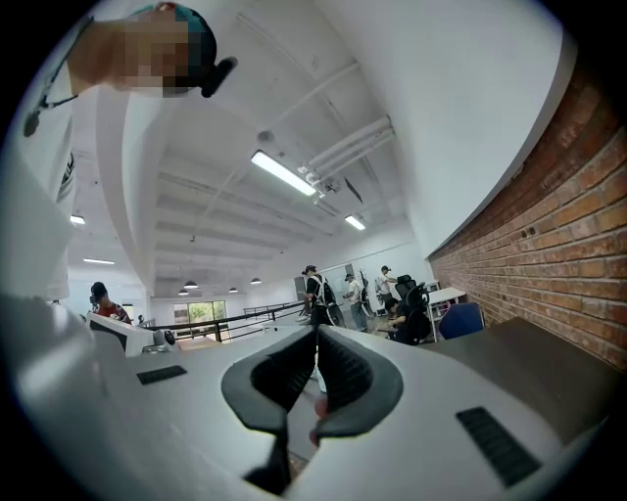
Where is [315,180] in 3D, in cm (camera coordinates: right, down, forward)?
(-3.1, -112.9, 214.6)

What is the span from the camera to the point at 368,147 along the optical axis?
66.54 inches

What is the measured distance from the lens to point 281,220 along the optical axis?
469.1 centimetres

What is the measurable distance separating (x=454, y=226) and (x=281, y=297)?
5.774m

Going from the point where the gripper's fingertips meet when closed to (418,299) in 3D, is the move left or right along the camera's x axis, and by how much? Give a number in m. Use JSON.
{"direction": "right", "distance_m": 0.818}

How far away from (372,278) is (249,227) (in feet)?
15.243

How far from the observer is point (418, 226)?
118.70 inches

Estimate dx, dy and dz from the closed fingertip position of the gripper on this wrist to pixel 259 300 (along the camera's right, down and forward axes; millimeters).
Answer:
(-2354, 1838, 5488)

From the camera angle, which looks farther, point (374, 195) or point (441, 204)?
point (374, 195)

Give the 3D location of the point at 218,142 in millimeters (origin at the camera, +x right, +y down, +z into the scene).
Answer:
(-1522, -1719, 1716)

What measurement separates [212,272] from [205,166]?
5180mm

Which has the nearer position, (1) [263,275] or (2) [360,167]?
(2) [360,167]

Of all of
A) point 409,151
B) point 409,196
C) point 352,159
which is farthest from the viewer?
point 409,196

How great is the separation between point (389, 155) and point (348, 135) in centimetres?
93.7

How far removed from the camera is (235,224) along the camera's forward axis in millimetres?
3922

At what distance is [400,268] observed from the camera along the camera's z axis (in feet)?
15.794

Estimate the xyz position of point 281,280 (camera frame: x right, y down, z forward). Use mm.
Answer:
(-1522, 1113, 6082)

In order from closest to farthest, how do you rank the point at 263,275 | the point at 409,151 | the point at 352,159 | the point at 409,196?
the point at 409,151 < the point at 352,159 < the point at 409,196 < the point at 263,275

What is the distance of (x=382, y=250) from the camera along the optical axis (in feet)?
17.185

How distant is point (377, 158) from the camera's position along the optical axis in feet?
7.731

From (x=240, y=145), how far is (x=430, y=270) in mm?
5888

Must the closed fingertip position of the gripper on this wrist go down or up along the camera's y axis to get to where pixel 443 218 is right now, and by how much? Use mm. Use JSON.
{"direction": "up", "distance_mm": 414}

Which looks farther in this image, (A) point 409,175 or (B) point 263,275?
(B) point 263,275

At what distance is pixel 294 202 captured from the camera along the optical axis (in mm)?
3709

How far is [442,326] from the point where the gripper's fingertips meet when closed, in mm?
1572

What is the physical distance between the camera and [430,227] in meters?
1.909

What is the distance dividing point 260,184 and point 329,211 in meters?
1.595
